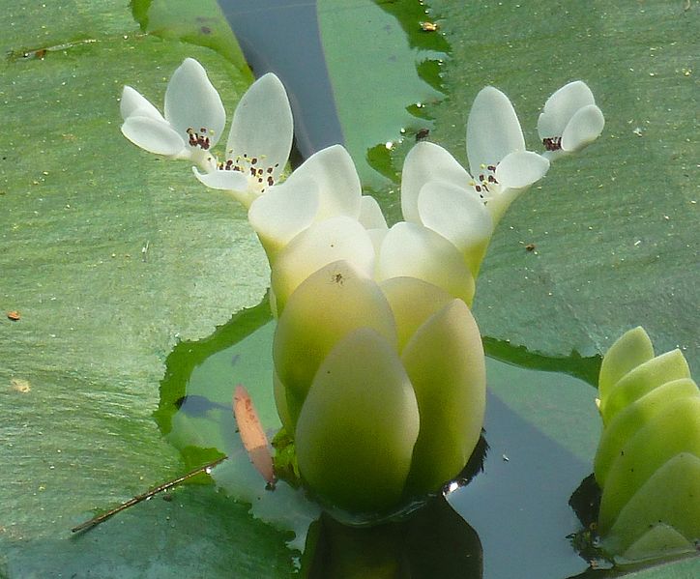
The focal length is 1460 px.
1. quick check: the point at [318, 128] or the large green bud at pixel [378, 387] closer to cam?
large green bud at pixel [378, 387]
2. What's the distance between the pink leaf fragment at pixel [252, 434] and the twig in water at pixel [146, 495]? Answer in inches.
0.6
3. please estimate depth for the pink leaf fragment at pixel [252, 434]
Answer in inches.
6.9
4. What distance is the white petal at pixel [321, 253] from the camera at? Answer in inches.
6.3
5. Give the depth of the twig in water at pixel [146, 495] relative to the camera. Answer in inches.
6.6
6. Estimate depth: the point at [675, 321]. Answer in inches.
7.3
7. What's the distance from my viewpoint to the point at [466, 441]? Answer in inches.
6.4
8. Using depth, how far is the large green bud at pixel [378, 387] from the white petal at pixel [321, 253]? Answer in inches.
0.6
